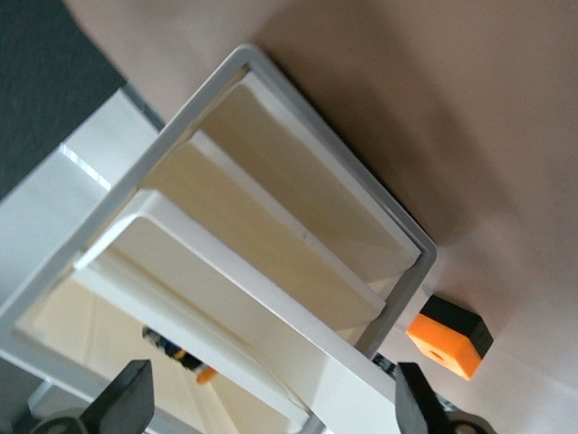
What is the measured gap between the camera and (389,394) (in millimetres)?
242

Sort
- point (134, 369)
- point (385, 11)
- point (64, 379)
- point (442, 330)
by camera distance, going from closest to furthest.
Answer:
point (134, 369)
point (385, 11)
point (64, 379)
point (442, 330)

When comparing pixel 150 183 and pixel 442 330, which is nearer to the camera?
pixel 150 183

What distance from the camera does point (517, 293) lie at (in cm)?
38.4

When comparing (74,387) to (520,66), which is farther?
(74,387)

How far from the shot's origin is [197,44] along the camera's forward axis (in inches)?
16.64

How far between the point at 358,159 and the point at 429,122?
0.116 meters

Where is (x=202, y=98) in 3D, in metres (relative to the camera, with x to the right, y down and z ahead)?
(-0.066, -0.091, 0.320)

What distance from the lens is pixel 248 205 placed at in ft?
1.211

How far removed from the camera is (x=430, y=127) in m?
0.281

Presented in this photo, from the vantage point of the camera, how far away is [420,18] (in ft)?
0.710

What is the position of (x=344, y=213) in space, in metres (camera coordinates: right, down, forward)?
(0.062, -0.004, 0.457)

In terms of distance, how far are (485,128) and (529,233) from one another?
10.3cm

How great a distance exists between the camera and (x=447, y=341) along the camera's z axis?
0.512 metres

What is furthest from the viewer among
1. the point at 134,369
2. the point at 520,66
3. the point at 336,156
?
the point at 336,156

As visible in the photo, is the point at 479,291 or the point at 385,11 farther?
the point at 479,291

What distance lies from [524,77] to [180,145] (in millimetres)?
238

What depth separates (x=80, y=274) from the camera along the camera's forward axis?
0.300 metres

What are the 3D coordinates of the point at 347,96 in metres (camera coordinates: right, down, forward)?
(0.046, -0.093, 0.318)

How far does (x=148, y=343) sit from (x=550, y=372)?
1.547 ft

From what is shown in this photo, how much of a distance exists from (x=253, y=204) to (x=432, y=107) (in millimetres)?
172

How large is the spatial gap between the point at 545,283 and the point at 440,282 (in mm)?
168

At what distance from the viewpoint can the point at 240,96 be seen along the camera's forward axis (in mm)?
358
